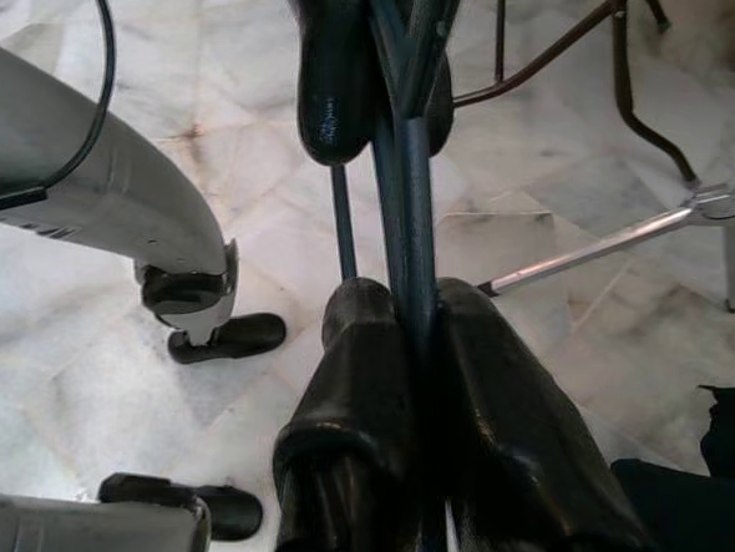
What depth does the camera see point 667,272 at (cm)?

93.6 centimeters

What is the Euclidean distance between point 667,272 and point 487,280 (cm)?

33.7 centimeters

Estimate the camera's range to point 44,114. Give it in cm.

27.2 centimeters

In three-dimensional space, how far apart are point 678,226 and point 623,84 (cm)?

28.1 centimeters

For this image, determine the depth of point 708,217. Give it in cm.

67.4 centimeters

